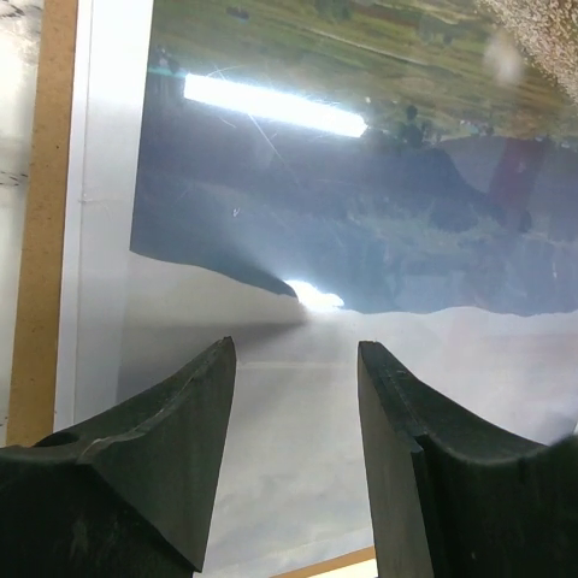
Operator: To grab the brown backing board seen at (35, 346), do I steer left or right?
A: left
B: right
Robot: A: left
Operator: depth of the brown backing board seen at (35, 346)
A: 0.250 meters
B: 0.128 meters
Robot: B: 0.128 meters
